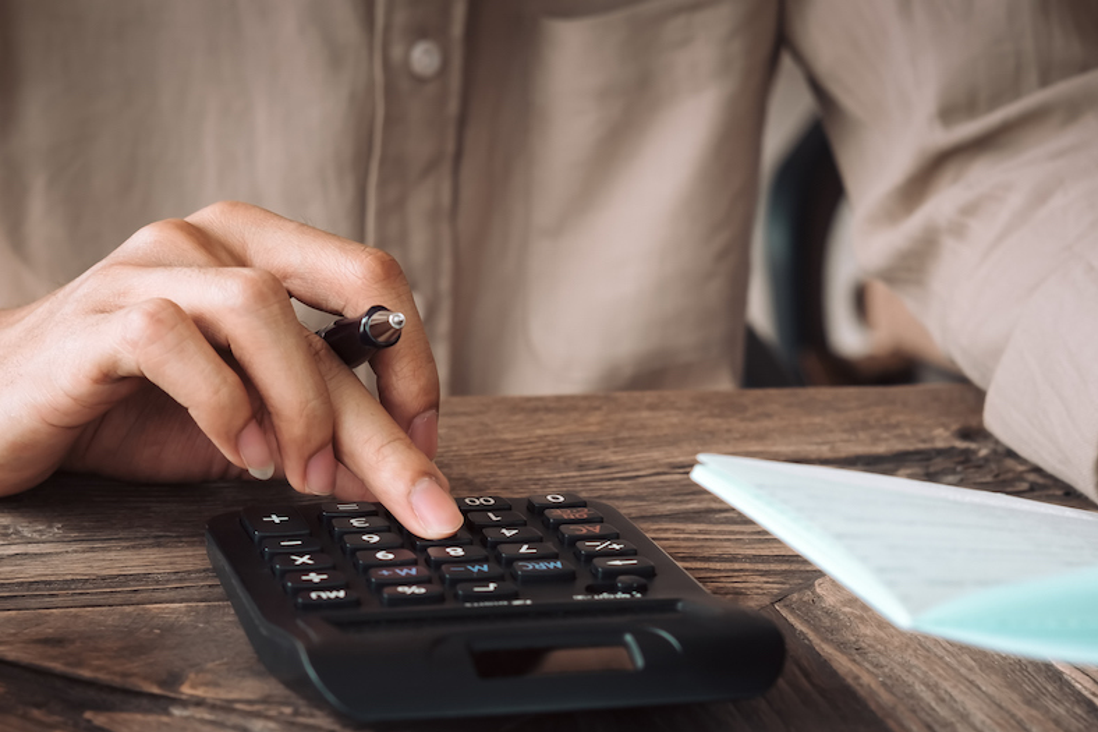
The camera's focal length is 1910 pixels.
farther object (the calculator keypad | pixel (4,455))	pixel (4,455)
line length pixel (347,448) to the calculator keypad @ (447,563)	7 centimetres
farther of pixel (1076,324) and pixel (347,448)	pixel (1076,324)
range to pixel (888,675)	46 centimetres
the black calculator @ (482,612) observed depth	43 centimetres
